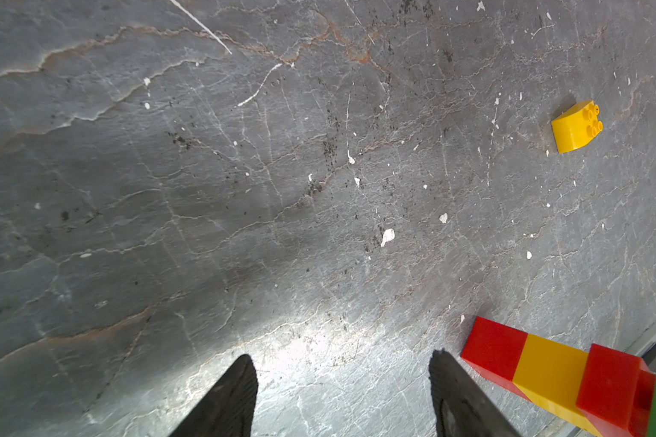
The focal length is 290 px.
horizontal and vertical fingertip correction for the yellow brick at [548, 374] = right by 4.6 in, then down by 2.5 in
TCP approach offset of the yellow brick at [548, 374] = 1.8 in
